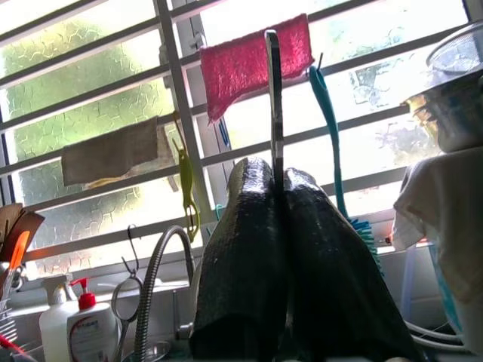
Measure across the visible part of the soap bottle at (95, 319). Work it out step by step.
Actual size ≈ 8.7 cm
Endpoints: (67, 319), (116, 319)
Size in the image = 116 - 67 = 49 px
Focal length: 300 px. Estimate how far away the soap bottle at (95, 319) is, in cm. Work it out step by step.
Depth = focal length * actual size / size in the image = 300 * 8.7 / 49 = 53.3 cm
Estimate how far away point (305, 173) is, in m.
0.089
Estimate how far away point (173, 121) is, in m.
0.701
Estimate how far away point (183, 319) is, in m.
0.565
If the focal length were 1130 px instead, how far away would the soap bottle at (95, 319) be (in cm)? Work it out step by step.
Depth = focal length * actual size / size in the image = 1130 * 8.7 / 49 = 200.6 cm
